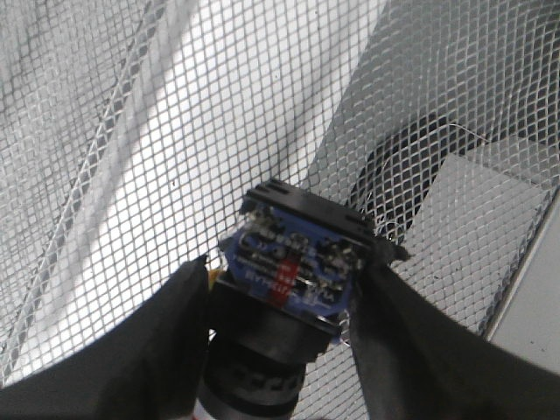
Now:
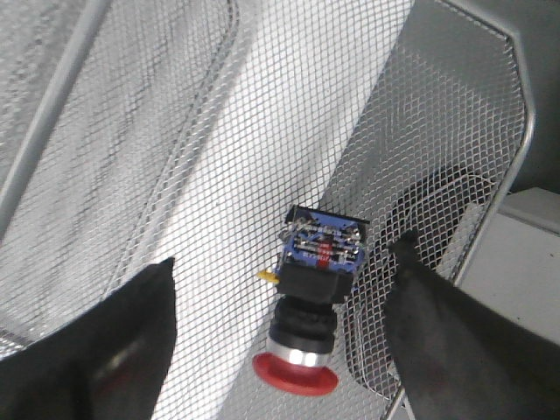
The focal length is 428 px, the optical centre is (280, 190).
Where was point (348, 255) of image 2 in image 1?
moved
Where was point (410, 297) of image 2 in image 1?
on the gripper
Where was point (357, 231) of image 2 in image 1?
moved
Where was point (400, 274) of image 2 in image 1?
on the gripper
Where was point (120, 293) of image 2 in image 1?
on the gripper
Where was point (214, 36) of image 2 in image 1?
out of view
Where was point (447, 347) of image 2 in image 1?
on the gripper
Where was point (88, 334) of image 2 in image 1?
on the gripper
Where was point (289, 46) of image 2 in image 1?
out of view
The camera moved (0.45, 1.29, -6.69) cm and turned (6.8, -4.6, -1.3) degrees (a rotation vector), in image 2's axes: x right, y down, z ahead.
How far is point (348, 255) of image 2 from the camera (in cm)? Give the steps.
Match in image 1: it moved, so can't triangulate
Depth ≈ 19.3 cm
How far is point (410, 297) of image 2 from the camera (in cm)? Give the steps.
Match in image 1: it moves with the camera, so can't triangulate
Depth ≈ 9.7 cm
